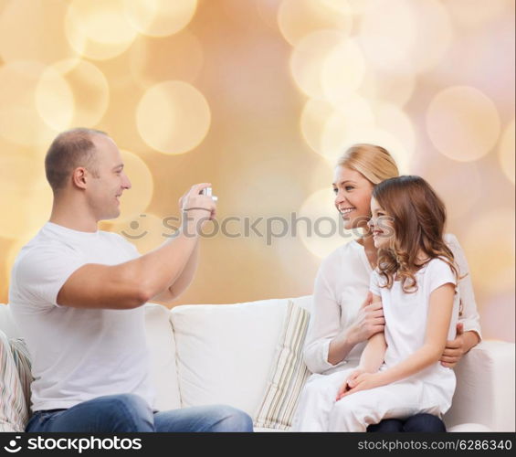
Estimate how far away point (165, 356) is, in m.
4.408
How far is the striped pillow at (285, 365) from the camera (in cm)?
442.3
